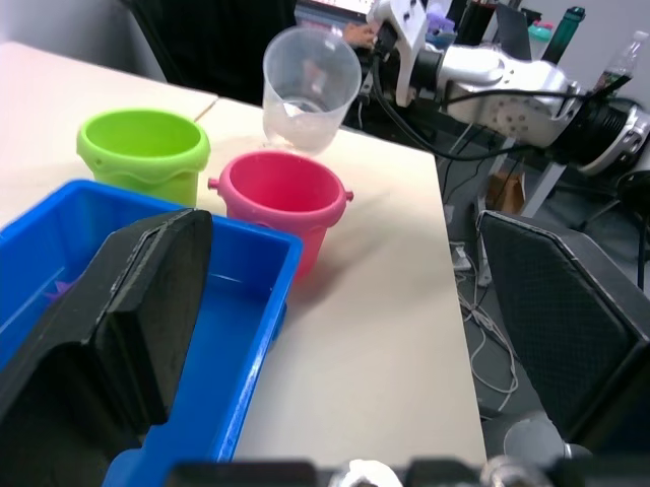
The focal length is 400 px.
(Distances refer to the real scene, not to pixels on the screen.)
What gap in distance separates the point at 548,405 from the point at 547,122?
347 mm

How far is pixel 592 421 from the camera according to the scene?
6.5 cm

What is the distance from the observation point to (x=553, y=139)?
1.179 feet

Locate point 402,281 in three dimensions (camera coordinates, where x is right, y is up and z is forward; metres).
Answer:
(0.078, -0.038, 0.400)

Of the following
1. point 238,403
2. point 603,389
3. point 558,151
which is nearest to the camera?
point 603,389

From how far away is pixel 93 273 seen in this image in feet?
0.206

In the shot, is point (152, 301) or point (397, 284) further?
point (397, 284)

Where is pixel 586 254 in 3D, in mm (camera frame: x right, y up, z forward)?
(46, -2, 69)

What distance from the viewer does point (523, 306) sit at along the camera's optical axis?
8.0 cm

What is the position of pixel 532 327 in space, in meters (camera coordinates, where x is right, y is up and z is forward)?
(0.040, -0.016, 0.076)

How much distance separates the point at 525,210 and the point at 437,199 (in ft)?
2.603

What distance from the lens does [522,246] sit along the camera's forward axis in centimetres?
8.1

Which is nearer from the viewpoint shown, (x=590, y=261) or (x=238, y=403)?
(x=590, y=261)

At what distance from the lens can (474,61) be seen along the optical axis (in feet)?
1.170

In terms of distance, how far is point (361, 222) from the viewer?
1.521 ft

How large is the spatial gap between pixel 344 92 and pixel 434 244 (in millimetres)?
193

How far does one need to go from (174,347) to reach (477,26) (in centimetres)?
116.7

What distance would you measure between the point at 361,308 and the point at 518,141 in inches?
8.70

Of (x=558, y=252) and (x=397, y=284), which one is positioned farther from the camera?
(x=397, y=284)

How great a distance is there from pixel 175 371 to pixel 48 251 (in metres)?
0.273

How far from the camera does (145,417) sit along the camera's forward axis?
0.067 meters

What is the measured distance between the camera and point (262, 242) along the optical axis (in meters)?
0.305

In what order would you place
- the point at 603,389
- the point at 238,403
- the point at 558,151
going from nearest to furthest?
the point at 603,389, the point at 238,403, the point at 558,151
